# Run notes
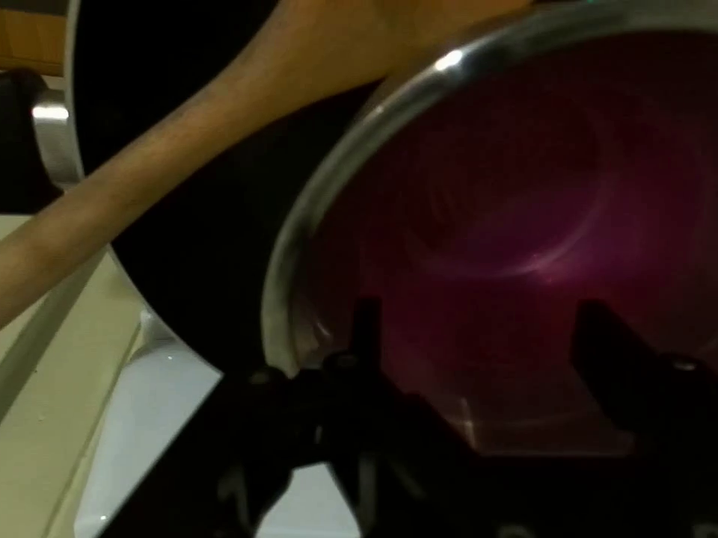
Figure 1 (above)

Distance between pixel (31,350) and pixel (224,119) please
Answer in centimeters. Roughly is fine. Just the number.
31
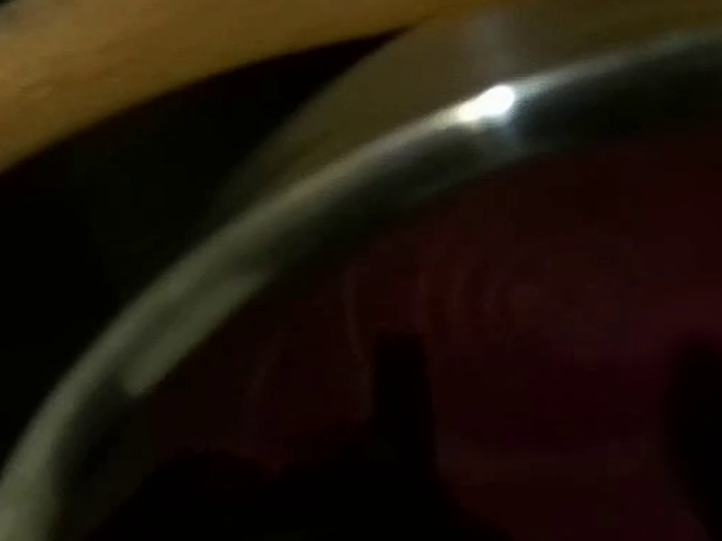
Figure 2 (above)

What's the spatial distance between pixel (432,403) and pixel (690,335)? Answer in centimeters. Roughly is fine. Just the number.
4
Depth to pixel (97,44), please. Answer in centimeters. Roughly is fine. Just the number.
13
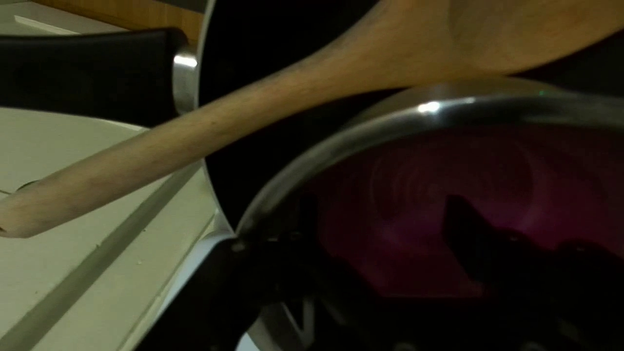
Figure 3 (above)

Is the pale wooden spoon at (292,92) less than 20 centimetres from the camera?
Yes.
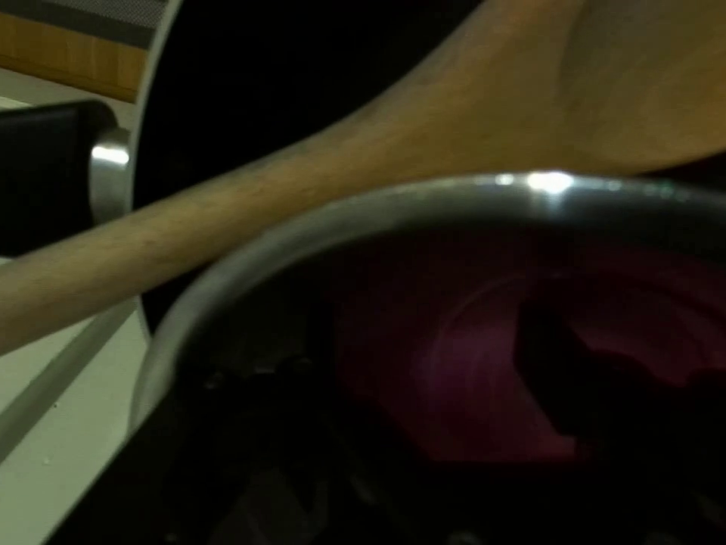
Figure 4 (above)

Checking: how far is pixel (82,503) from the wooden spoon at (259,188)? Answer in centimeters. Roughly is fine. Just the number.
6
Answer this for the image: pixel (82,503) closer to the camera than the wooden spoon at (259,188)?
Yes.
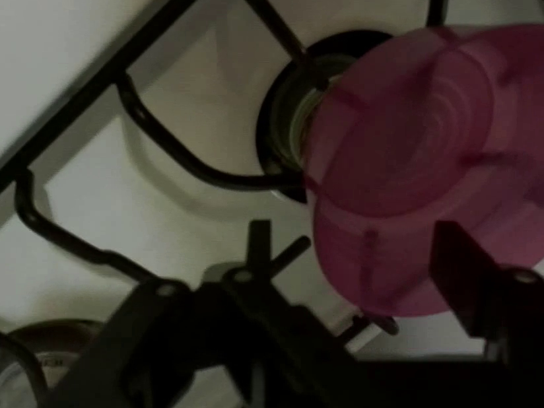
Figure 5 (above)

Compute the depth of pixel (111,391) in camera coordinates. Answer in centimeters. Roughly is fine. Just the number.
8
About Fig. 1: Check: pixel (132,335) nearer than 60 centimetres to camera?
Yes.
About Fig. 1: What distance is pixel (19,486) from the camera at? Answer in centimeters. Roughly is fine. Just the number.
32
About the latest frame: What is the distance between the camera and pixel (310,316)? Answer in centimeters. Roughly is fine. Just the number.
10
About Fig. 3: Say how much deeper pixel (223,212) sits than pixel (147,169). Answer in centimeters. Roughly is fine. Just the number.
5
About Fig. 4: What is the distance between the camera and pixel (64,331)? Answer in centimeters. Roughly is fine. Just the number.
38
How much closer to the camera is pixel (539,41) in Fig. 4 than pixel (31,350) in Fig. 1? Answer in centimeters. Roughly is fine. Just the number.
28
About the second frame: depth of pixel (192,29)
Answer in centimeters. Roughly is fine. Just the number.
13
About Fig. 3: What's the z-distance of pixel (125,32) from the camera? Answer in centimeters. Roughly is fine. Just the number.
15
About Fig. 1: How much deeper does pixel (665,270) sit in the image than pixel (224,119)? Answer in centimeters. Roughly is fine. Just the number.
4
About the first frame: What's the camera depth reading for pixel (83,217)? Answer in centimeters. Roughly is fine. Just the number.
16
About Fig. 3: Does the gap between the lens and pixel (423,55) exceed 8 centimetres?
Yes.
